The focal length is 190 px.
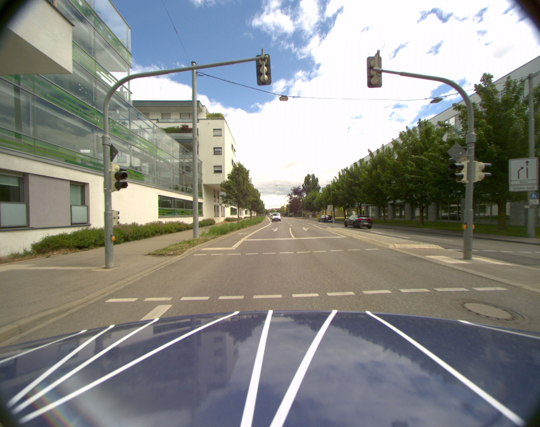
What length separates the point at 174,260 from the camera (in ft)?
23.6

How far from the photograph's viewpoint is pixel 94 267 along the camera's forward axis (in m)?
6.36

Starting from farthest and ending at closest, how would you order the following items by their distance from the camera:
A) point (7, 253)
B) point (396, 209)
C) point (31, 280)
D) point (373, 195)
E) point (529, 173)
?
point (396, 209) → point (373, 195) → point (529, 173) → point (7, 253) → point (31, 280)

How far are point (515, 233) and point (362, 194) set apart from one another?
64.9 ft

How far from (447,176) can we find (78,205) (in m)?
25.7

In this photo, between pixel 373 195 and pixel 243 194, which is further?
pixel 373 195

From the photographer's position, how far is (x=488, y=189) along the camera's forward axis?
13.9 m

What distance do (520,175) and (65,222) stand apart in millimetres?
25492

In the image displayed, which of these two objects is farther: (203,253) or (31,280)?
(203,253)

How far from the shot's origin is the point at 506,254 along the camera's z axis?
24.5ft

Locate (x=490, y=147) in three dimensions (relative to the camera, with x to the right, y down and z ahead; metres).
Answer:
(16.13, -4.99, 13.92)

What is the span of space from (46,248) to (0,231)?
1.48 meters

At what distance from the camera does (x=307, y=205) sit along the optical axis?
7158 centimetres

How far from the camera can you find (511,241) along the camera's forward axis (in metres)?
10.7

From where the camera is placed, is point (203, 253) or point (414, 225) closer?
point (203, 253)

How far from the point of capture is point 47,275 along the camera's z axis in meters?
5.40

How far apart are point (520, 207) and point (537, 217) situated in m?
1.39

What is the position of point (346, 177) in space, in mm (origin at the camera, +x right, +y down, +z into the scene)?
(17576, -8908, 44349)

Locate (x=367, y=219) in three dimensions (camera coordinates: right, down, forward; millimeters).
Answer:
(9496, 353, 18676)

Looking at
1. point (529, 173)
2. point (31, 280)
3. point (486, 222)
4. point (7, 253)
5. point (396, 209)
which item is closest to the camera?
point (31, 280)

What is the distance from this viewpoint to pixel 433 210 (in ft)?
92.4

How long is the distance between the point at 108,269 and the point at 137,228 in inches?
320

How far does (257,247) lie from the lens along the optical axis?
9820 millimetres
